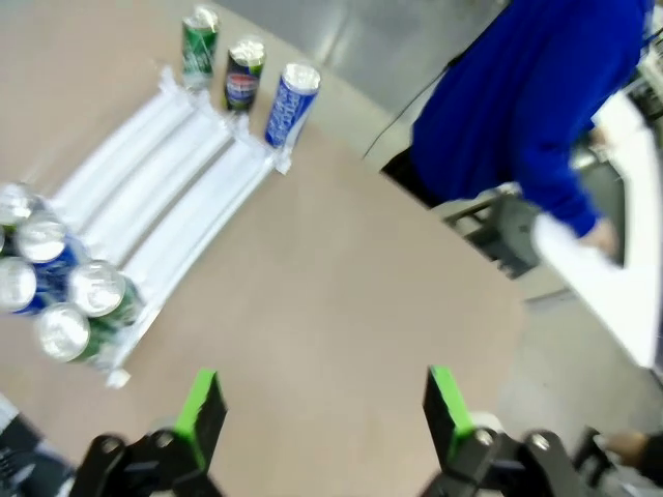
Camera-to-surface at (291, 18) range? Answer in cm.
about 187 cm
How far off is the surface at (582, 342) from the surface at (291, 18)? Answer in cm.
about 259 cm
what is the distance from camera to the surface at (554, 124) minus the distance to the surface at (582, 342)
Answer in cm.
about -137 cm
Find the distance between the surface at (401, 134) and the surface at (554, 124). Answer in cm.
about 136 cm
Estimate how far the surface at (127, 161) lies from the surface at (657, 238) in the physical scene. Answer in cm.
about 146 cm
